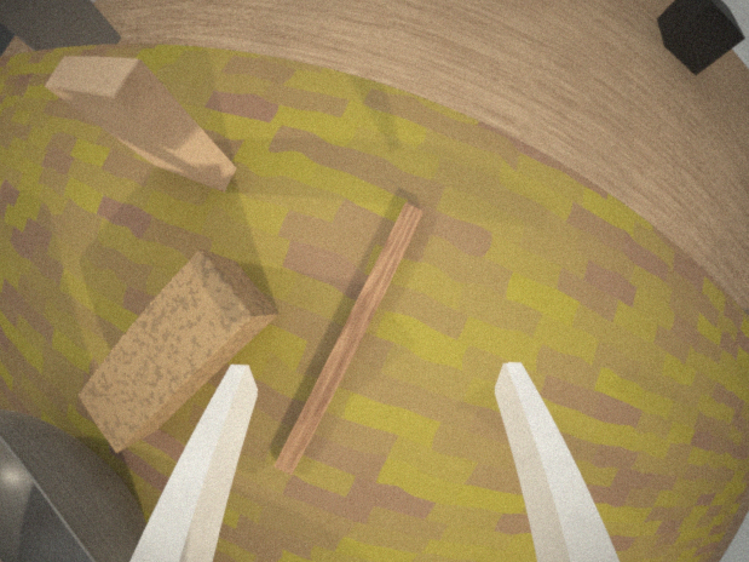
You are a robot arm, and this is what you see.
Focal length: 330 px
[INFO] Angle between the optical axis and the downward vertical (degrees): 5
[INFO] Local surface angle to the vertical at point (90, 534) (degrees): 2
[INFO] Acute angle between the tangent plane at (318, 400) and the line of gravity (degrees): 90
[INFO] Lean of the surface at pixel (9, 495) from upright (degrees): 24
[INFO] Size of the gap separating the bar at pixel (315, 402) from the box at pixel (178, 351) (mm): 38
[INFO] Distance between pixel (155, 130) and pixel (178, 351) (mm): 103
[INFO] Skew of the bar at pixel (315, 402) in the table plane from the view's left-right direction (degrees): 64
